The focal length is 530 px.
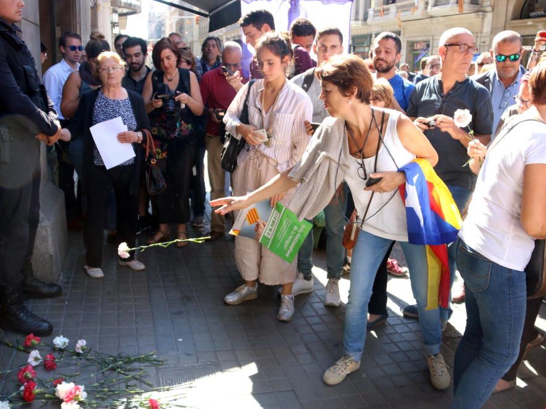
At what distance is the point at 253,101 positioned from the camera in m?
4.29

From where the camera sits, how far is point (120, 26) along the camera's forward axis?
153 ft

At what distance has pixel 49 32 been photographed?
318 inches

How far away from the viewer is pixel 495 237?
2.48m

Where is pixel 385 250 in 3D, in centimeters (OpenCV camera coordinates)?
(71, 29, 335)

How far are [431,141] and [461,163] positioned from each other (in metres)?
0.30

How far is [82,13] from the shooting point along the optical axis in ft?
30.0

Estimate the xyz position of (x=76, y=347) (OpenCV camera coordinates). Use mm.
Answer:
(-1281, 937, 3466)

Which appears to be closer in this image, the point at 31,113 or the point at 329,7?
the point at 31,113

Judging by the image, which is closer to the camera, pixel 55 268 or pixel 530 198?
pixel 530 198

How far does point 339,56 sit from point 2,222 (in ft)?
8.10

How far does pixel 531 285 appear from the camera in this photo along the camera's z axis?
2.61 meters

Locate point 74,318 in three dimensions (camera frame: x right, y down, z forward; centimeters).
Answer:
(-151, 87, 403)

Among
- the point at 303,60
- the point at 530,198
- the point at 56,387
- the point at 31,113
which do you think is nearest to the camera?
the point at 530,198

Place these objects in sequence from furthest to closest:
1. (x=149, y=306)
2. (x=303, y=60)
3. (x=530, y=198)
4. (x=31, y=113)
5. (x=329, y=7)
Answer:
1. (x=329, y=7)
2. (x=303, y=60)
3. (x=149, y=306)
4. (x=31, y=113)
5. (x=530, y=198)

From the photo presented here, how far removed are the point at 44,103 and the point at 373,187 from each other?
251cm

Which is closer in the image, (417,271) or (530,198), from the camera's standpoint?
(530,198)

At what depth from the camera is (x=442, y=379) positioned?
3383 mm

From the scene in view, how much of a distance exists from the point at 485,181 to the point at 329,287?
2.21 m

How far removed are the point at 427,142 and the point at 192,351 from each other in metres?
2.08

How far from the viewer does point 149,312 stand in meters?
4.25

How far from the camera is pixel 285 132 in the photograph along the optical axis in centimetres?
409

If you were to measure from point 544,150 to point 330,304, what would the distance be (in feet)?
8.37
